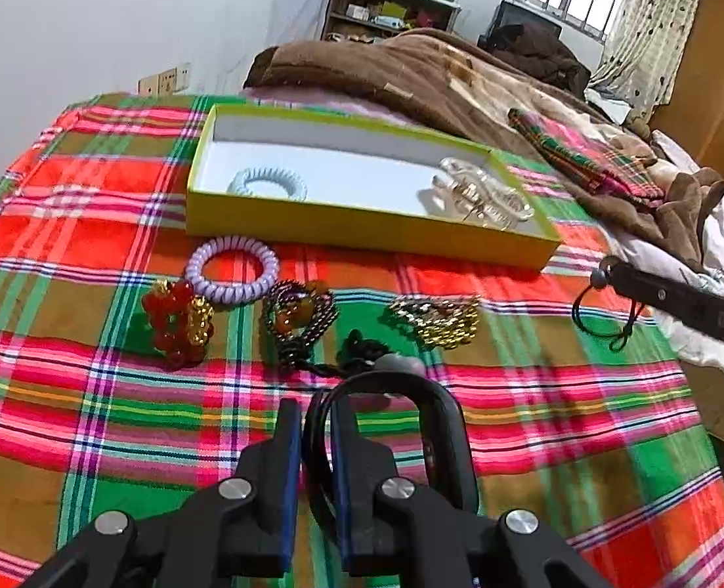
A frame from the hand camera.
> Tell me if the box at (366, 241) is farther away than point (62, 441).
Yes.
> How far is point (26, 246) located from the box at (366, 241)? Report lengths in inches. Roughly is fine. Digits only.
9
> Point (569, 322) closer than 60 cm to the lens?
Yes.
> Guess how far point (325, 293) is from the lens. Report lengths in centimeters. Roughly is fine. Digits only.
22
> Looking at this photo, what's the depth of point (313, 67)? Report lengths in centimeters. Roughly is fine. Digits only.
51
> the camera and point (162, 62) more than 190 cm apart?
No.
